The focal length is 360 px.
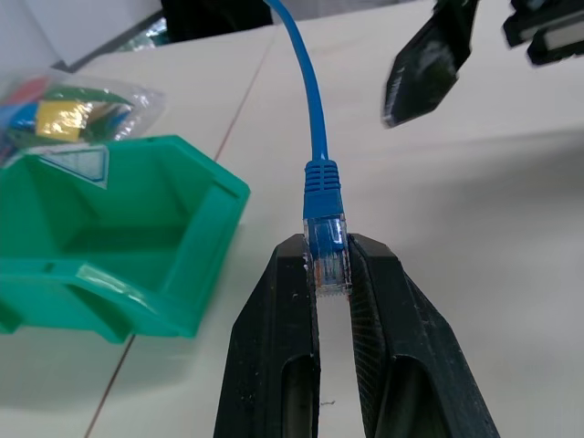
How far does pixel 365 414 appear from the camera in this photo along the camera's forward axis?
7.3 cm

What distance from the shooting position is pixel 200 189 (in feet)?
0.818

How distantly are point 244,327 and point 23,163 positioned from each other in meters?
0.275

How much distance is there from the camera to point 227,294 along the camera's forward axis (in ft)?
0.746

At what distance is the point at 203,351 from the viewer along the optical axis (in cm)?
20.7

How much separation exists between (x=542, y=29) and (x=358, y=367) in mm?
149

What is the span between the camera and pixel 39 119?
38.6 centimetres

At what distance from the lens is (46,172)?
26.2 centimetres

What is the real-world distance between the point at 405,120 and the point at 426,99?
15mm

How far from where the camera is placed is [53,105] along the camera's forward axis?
39.7 centimetres

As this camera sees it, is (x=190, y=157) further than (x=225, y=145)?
No

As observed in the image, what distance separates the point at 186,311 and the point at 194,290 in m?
0.014

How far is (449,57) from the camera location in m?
0.148

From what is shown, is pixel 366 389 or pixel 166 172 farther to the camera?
pixel 166 172

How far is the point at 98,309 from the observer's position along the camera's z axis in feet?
0.618

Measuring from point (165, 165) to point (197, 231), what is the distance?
5.7 centimetres

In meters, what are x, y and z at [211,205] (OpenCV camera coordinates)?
(-0.052, -0.009, 0.231)

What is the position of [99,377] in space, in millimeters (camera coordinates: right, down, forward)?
(-114, 94, 212)

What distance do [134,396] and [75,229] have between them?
0.506 ft

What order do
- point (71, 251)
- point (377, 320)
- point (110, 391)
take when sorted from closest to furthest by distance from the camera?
point (377, 320) < point (110, 391) < point (71, 251)

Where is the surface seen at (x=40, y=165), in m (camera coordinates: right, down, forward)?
(-0.183, -0.040, 0.259)

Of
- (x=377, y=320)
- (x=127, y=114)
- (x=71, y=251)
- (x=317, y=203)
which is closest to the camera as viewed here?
(x=377, y=320)

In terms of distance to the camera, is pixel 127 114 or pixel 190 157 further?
pixel 127 114
